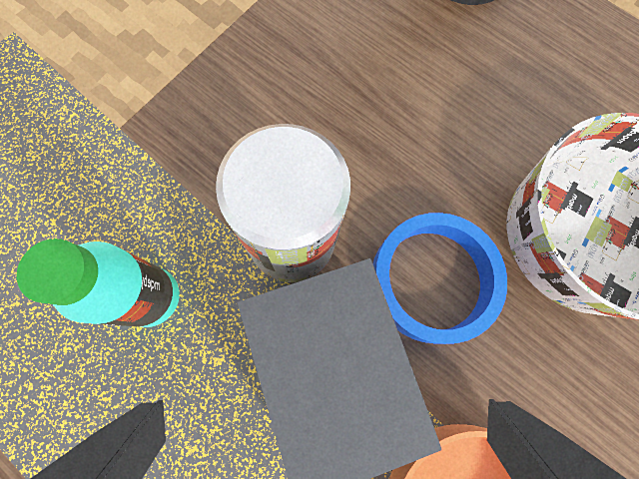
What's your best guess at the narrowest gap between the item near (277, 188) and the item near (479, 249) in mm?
About 32 mm
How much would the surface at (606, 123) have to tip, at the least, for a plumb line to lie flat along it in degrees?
About 8 degrees
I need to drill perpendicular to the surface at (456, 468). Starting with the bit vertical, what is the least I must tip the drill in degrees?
About 0 degrees
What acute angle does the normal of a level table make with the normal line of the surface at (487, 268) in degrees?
About 89 degrees
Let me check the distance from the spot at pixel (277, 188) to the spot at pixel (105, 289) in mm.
About 103 mm
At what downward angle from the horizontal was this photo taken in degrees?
About 76 degrees
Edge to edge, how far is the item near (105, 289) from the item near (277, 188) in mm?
About 59 mm
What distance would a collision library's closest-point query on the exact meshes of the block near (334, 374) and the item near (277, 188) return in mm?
About 11 mm
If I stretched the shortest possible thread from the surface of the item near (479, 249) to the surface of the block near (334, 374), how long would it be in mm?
About 11 mm
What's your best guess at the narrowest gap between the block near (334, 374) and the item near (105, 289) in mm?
About 59 mm
